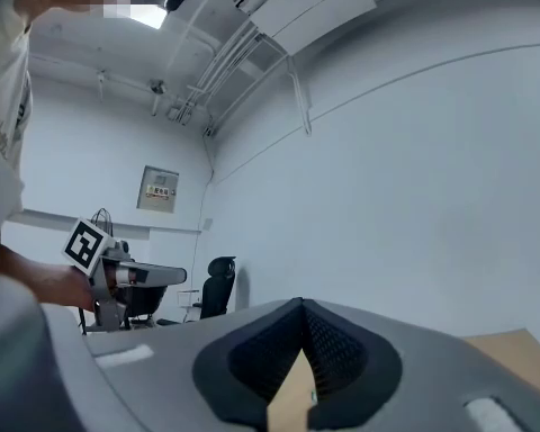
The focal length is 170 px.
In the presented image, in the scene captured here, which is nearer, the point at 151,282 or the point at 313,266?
the point at 151,282

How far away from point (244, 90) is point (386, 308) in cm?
258.7

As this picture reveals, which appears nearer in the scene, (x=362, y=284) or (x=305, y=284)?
(x=362, y=284)

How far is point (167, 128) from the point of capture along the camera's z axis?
215.0 centimetres

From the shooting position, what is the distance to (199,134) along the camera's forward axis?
2434 mm

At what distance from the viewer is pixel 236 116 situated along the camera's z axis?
6.914 ft

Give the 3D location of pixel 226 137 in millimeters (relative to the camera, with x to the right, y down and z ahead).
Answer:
(-626, -1081, 2285)

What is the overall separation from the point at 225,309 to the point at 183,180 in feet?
5.604

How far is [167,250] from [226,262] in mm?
1093

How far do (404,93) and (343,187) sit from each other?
656 millimetres

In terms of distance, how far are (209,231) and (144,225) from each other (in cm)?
79.4

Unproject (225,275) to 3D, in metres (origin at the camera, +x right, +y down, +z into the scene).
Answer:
(-0.371, 0.477, 1.361)

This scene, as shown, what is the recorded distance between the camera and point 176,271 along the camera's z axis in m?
0.252

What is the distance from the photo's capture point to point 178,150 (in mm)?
2226

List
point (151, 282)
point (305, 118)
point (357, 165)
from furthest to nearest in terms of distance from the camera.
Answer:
point (305, 118)
point (357, 165)
point (151, 282)

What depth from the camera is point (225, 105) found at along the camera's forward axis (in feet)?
7.025

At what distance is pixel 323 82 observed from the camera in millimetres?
1114

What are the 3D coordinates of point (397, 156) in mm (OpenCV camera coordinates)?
(612, -299, 663)

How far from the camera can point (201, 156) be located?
95.15 inches

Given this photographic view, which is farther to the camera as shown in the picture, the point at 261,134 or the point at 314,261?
the point at 261,134

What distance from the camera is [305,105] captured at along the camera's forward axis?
3.950 feet

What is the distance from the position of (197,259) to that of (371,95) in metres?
2.424

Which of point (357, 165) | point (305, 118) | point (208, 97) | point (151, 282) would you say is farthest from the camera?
point (208, 97)
